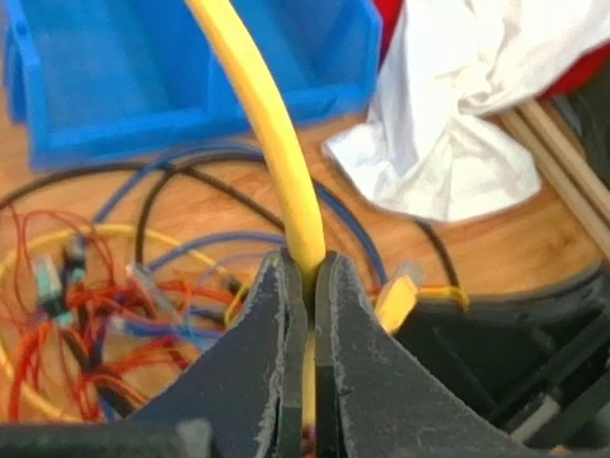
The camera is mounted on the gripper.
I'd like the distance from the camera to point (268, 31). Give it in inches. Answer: 31.6 inches
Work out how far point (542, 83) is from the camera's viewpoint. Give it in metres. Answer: 0.798 metres
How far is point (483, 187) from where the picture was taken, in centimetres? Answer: 78.2 centimetres
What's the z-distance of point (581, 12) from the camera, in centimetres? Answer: 77.5 centimetres
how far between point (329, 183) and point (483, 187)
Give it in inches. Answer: 6.0 inches
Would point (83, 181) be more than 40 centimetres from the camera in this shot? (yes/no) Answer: yes
